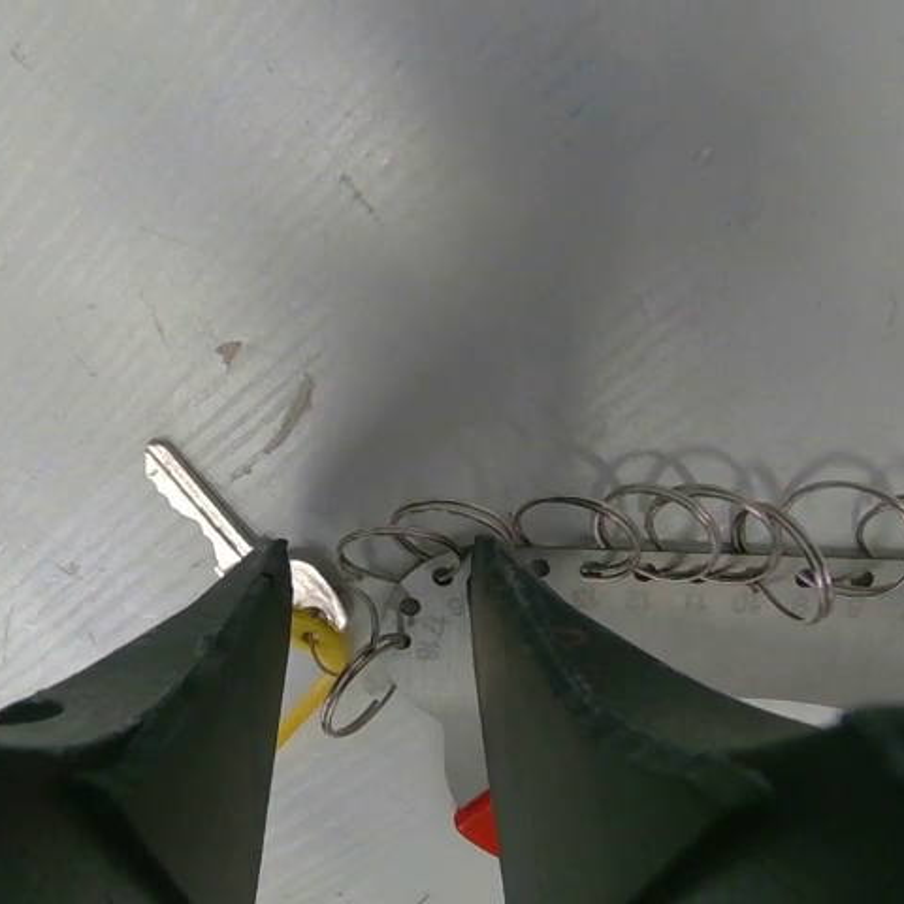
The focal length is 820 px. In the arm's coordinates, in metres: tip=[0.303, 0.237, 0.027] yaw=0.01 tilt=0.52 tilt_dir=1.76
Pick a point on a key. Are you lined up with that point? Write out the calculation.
Key: pixel (193, 500)
Spot straight below the gripper: (385, 528)
Offset right in the picture ≈ -0.039 m
Offset up in the picture ≈ 0.004 m
Picture right, in the arm's axes = (cos(yaw), sin(yaw)) = (cos(0.01), sin(0.01)) = (1.000, 0.010)
Picture up, in the arm's axes = (-sin(yaw), cos(yaw)) = (-0.010, 1.000)
Move = offset right × picture right + offset up × picture up = -0.039 × (1.000, 0.010) + 0.004 × (-0.010, 1.000) = (-0.039, 0.004) m
New position = tip + move = (0.303, 0.237) + (-0.039, 0.004) = (0.264, 0.241) m
Length of the move = √((-0.039)² + 0.004²) = 0.039 m
Lined up (within 0.02 m)? 0.039 ≥ 0.02, so no
